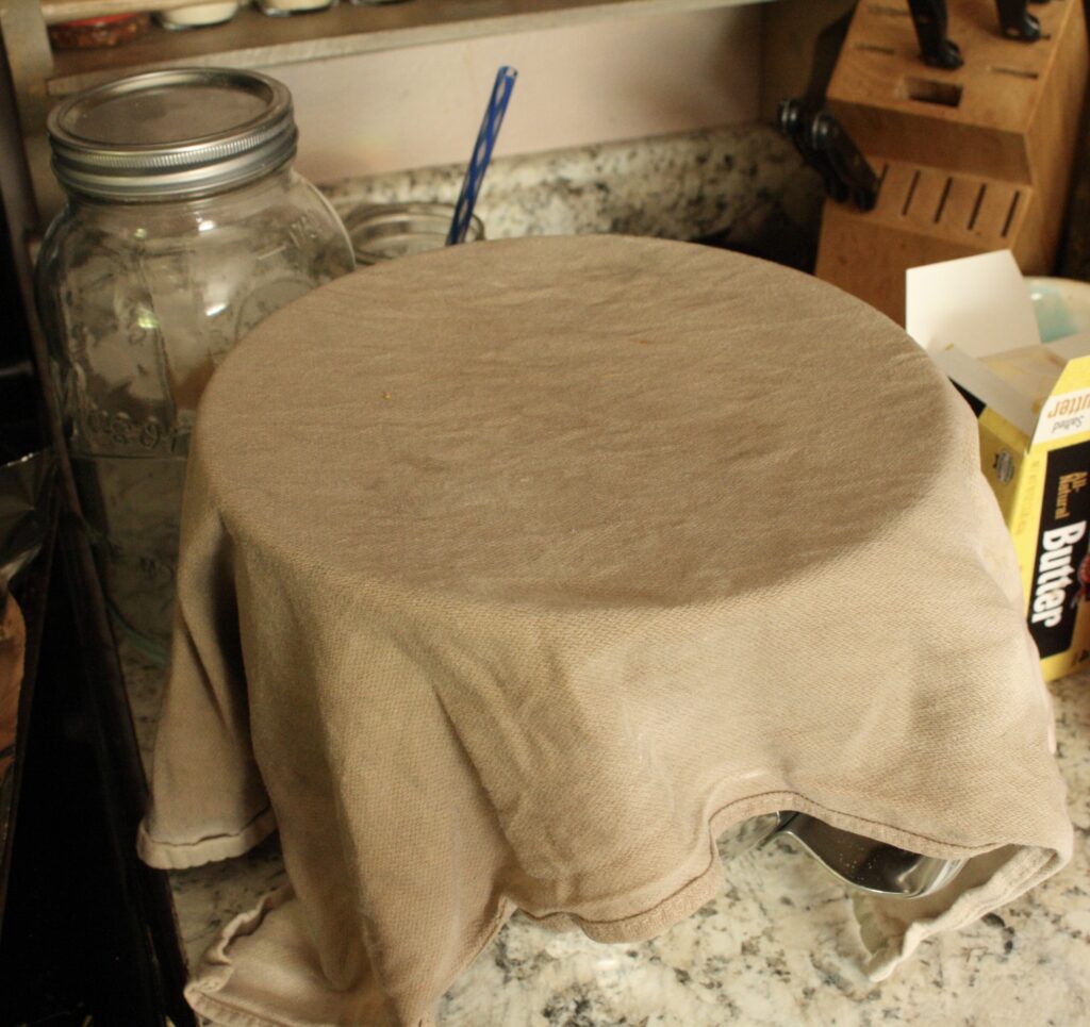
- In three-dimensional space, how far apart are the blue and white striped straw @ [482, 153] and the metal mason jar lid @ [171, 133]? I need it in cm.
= 16.0
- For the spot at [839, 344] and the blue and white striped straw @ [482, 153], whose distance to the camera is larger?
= blue and white striped straw @ [482, 153]
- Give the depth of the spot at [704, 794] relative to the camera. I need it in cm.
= 69.5
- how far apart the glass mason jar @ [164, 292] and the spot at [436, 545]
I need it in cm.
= 25.5
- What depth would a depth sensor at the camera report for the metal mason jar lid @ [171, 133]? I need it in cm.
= 85.0
